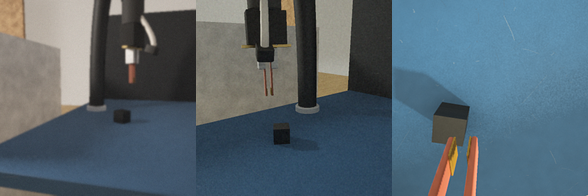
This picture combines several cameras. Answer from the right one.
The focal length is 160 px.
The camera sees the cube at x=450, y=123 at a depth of 0.202 metres.
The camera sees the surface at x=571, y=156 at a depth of 0.276 metres.
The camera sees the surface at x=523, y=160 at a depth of 0.278 metres.
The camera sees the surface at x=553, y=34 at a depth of 0.204 metres.
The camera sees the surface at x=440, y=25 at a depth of 0.198 metres.
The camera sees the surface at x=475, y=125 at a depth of 0.251 metres.
